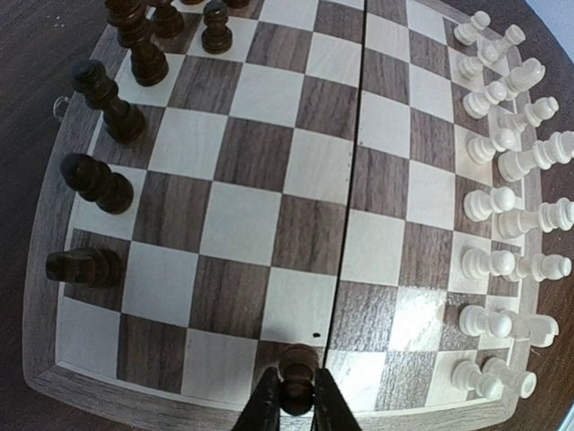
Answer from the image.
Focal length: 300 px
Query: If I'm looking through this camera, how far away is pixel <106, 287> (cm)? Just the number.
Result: 10.4
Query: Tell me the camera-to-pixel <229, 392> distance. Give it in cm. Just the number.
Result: 11.2
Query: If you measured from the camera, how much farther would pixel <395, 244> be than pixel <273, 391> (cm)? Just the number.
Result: 5.4
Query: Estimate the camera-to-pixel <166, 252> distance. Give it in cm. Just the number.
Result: 11.5
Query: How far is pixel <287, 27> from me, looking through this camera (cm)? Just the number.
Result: 13.7
